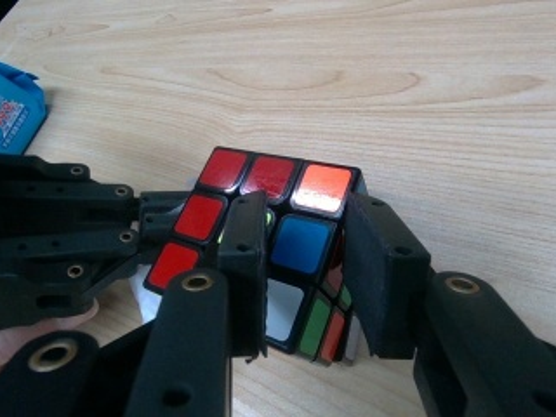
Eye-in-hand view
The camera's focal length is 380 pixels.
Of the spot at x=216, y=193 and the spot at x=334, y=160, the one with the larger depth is the spot at x=334, y=160.
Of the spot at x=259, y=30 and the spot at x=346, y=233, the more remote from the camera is the spot at x=259, y=30.
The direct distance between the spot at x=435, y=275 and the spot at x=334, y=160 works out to 0.118 meters.
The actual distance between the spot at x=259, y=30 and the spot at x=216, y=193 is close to 0.187 meters.
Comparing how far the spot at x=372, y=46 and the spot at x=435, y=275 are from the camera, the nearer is the spot at x=435, y=275.
